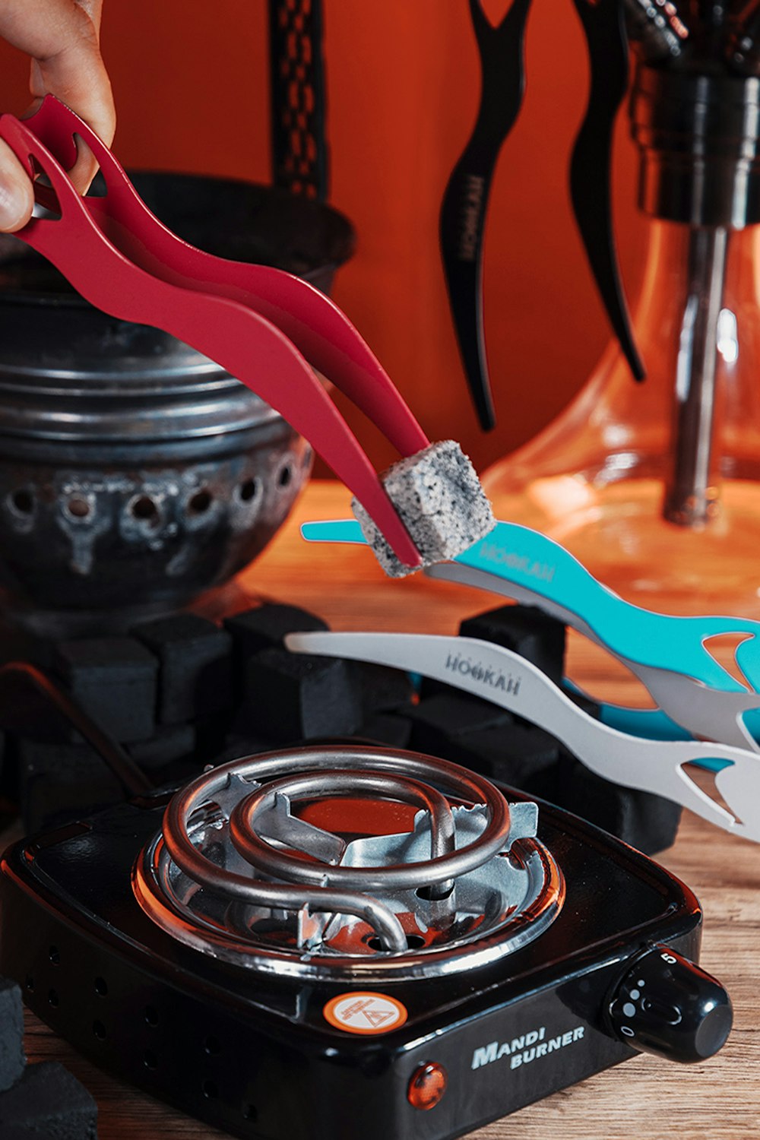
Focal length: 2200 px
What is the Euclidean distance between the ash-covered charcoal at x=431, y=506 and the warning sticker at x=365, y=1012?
0.10 meters.

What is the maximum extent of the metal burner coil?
0.09 meters.

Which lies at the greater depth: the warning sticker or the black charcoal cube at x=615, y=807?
The black charcoal cube.

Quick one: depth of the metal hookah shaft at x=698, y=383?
0.75 meters.

